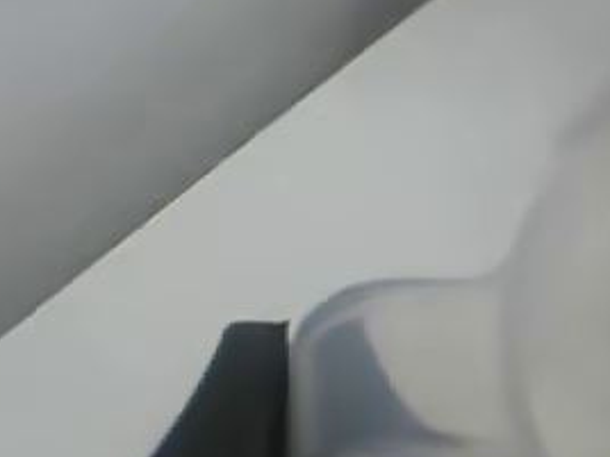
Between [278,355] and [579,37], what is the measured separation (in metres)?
0.311

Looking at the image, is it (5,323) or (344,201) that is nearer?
(344,201)

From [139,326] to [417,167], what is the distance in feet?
0.360

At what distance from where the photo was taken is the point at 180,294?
1.340 feet

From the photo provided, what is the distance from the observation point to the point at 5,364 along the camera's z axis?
425mm

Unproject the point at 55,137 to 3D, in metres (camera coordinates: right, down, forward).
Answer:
(-0.100, -0.037, 0.471)

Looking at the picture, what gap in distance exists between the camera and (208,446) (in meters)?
0.094

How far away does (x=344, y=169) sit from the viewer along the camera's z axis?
0.408 meters

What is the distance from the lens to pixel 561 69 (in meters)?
0.391

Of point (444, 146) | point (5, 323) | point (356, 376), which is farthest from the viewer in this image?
point (5, 323)

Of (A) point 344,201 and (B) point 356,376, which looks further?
(A) point 344,201

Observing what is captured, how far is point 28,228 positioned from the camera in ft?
1.600

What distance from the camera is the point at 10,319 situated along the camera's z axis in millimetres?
507

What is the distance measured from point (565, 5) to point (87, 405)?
0.700ft

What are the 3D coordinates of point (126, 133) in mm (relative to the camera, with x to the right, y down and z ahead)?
(-75, -40, 490)

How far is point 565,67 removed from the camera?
39.2 centimetres

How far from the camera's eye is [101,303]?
0.421 meters

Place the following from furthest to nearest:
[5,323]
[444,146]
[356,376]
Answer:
1. [5,323]
2. [444,146]
3. [356,376]

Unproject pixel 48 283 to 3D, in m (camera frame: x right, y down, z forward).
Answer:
(-0.110, 0.023, 0.509)

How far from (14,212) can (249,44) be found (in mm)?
121

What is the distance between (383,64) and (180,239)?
9.8 centimetres

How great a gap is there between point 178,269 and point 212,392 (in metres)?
0.314
